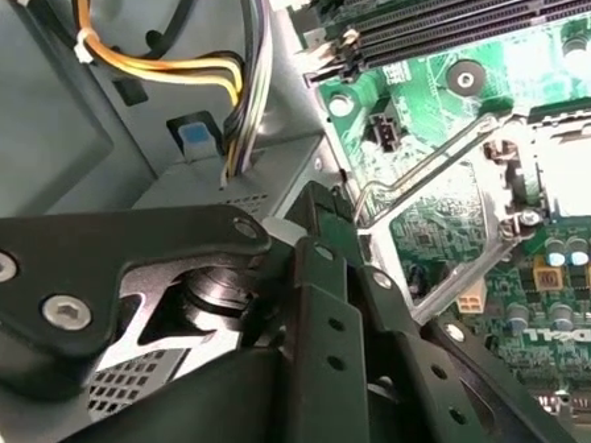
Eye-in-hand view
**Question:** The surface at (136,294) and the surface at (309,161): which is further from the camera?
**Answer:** I think the surface at (309,161).

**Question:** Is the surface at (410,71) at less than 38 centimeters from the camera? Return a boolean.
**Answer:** True

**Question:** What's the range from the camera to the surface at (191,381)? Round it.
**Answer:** It's roughly 7 centimeters from the lens.

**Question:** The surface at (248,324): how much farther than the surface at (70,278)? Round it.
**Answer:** It's 3 centimeters farther away.

